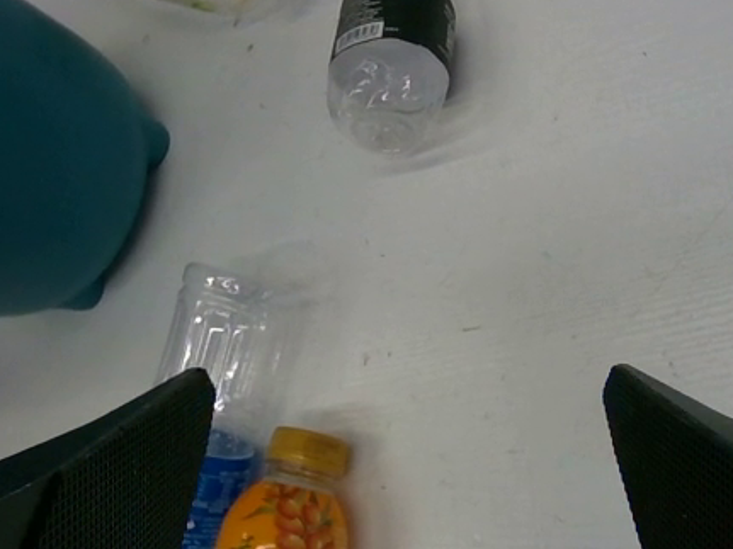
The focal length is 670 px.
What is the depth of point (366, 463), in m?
0.352
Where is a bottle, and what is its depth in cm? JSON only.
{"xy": [395, 26], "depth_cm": 32.0}
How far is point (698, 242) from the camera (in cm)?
29.6
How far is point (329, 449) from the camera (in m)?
0.334
